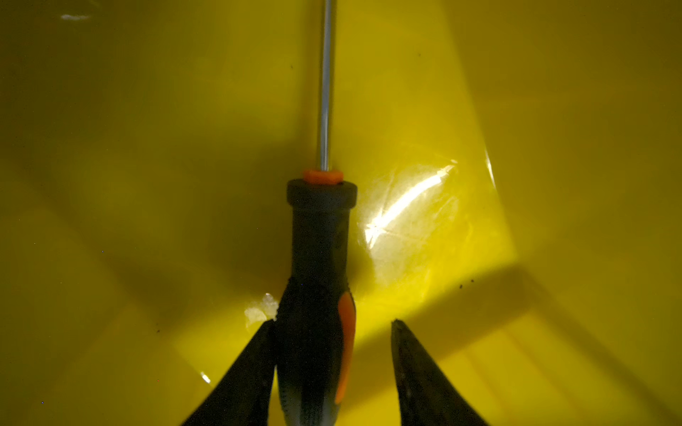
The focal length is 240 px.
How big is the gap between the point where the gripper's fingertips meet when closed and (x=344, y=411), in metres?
0.061

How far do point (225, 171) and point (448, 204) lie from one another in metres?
0.094

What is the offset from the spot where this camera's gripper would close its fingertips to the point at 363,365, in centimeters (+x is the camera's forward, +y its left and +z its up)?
(3.1, -1.4, -2.8)

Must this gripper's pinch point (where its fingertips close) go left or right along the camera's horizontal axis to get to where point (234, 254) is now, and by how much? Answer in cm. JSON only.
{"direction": "left", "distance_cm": 4.4}

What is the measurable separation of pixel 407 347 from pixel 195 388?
0.339 feet

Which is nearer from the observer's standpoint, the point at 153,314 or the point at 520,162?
the point at 520,162

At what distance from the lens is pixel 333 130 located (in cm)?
9.3

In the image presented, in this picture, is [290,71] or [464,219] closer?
[290,71]

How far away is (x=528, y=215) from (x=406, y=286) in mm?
58

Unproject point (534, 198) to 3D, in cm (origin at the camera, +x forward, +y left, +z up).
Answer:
(8.7, -7.2, 0.2)

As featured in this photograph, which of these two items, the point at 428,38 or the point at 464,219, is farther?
the point at 464,219

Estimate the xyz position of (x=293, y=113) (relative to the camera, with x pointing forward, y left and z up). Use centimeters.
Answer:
(9.1, 1.7, 3.2)

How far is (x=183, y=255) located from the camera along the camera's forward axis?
10.1 centimetres

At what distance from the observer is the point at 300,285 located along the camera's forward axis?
0.267 ft

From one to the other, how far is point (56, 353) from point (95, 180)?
54 millimetres

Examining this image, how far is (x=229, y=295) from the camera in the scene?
0.108 m

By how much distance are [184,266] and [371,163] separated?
89 millimetres

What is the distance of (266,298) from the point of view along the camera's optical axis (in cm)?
11.0

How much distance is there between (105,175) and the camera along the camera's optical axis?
8.9cm

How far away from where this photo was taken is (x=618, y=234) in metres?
0.067

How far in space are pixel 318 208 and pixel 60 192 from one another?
0.098m

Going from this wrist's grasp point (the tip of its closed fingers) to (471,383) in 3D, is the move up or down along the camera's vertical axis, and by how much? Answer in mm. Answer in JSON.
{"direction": "down", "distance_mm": 28}

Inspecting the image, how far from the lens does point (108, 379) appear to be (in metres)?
0.085

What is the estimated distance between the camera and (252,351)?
7.6 centimetres

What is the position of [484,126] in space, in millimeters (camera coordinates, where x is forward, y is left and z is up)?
(93, -57, 28)
